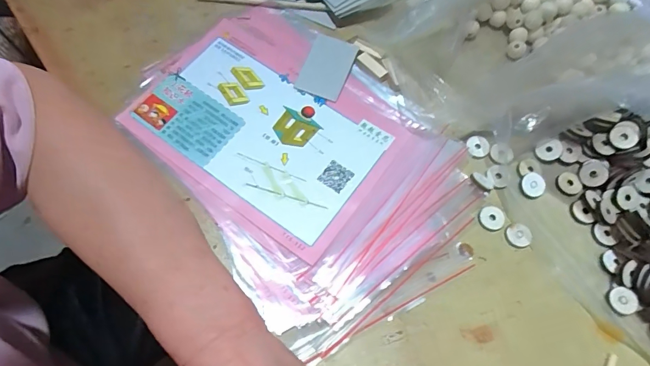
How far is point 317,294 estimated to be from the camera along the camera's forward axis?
0.288 m

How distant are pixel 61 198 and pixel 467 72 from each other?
345mm

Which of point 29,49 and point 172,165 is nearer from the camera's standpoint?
point 172,165

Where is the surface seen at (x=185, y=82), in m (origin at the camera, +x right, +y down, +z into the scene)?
(-0.123, -0.089, 0.352)

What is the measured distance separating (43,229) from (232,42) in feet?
3.142

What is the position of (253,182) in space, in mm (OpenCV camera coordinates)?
(-57, 0, 320)

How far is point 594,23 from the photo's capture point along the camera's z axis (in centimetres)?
35.3

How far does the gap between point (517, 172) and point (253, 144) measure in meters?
0.217

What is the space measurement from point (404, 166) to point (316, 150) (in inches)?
2.84

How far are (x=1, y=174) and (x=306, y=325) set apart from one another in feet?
0.754

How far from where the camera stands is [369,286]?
0.294 metres

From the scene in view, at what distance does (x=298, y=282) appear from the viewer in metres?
0.291

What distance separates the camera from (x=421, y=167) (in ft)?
1.079

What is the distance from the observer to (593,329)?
30.0 centimetres

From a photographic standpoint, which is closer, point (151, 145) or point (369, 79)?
point (151, 145)

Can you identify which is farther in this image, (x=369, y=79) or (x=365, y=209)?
(x=369, y=79)

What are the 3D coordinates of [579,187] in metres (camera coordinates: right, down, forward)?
(0.206, 0.003, 0.342)

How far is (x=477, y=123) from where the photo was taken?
1.156ft

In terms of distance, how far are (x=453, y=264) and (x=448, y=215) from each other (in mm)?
37

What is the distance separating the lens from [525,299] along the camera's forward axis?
307mm

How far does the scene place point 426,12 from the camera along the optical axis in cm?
36.9
